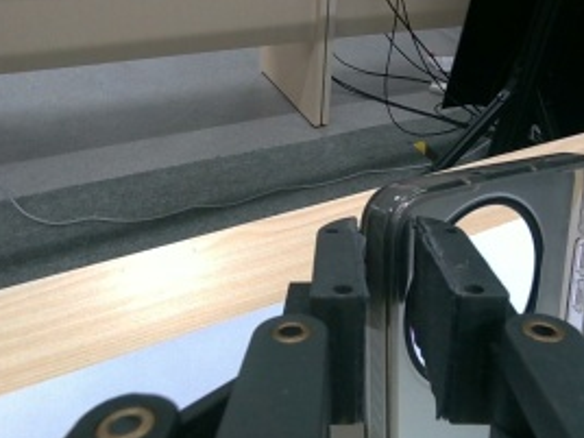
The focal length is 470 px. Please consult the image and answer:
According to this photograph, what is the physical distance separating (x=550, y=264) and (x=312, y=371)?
11.6 centimetres

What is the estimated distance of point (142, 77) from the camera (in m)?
2.13

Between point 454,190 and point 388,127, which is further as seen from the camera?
point 388,127

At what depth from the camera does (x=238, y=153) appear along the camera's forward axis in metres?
1.66

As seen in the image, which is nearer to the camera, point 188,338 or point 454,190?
point 454,190

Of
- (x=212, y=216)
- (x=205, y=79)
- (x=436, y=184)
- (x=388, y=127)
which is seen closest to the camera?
(x=436, y=184)

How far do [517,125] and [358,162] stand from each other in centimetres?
53.1

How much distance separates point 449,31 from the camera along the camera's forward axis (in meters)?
1.92

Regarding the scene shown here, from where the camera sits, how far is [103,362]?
0.812 feet

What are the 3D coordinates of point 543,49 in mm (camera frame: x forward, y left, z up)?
(1259, -710, 481)

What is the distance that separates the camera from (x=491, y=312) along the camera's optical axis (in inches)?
2.84

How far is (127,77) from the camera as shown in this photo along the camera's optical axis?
83.50 inches

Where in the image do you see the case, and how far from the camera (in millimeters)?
[495,234], 324 millimeters

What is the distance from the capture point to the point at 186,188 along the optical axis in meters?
1.51

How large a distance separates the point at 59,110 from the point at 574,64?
1784mm

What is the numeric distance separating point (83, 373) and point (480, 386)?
220 millimetres

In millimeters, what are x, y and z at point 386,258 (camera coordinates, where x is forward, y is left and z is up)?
(102, -21, -9)

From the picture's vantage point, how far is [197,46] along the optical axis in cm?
145.7
